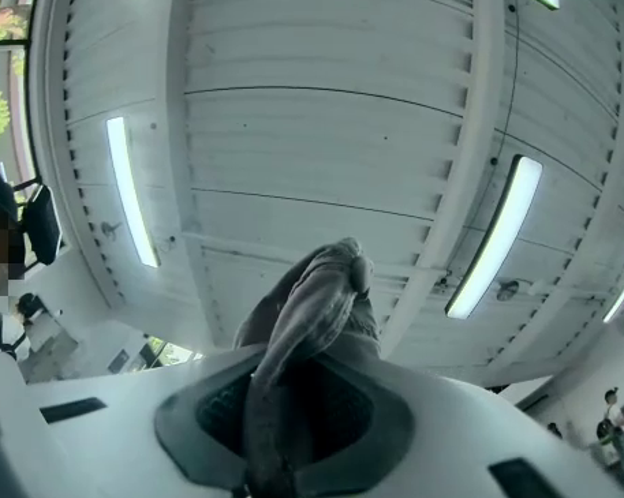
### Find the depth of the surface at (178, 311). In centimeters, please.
240.3 cm

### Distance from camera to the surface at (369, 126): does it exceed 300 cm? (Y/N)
N

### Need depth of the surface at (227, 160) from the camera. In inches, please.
52.8 in

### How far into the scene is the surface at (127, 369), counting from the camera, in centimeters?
279.6 cm

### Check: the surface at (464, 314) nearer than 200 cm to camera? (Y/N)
Y

